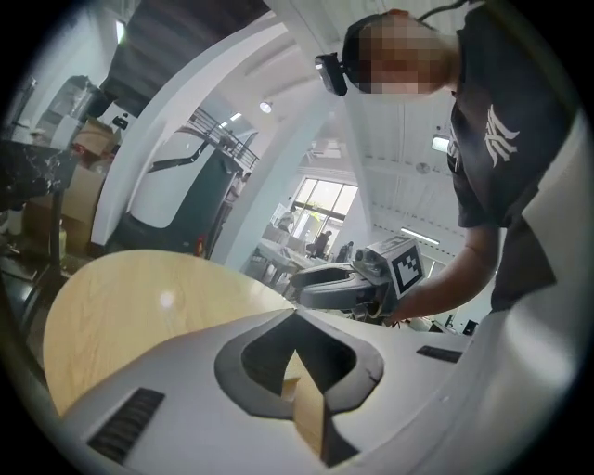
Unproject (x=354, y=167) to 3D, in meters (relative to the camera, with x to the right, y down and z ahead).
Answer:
(1.031, -1.281, 2.302)

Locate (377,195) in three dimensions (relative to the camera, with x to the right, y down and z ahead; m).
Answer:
(1.996, -1.061, 3.161)

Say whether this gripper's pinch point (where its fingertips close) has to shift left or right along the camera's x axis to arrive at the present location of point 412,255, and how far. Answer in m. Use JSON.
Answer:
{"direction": "right", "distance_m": 0.147}

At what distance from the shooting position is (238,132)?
5139mm

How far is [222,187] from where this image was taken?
1.039 meters

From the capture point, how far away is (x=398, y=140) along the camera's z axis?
4.951ft

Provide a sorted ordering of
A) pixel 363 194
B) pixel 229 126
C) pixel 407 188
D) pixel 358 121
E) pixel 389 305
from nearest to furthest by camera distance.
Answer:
pixel 389 305, pixel 358 121, pixel 407 188, pixel 363 194, pixel 229 126

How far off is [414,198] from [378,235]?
2.399 metres

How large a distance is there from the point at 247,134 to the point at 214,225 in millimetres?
6522

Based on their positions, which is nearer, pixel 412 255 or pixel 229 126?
pixel 412 255

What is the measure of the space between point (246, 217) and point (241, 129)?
22.087ft

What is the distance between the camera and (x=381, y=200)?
10.747 ft

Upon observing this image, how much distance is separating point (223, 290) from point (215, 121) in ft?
22.270

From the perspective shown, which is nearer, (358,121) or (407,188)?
(358,121)

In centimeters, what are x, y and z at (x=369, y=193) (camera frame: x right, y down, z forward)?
(172.7, -105.6, 305.5)

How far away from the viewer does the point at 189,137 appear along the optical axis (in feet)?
2.389

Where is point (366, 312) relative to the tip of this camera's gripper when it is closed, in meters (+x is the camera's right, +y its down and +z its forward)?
(0.091, 0.055, 0.067)

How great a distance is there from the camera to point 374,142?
178.8cm

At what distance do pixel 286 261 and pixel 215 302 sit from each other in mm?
622

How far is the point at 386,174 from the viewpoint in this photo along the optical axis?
2325 mm

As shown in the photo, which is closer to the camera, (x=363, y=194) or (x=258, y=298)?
(x=258, y=298)

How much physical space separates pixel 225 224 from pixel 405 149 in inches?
99.78

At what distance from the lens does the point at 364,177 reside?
2444mm

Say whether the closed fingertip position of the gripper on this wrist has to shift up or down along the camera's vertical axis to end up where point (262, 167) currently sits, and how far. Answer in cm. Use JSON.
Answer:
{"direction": "up", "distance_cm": 56.1}

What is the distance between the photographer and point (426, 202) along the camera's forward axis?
229.8cm

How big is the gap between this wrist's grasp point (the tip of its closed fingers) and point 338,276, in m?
0.103

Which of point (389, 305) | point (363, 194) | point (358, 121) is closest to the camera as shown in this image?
point (389, 305)
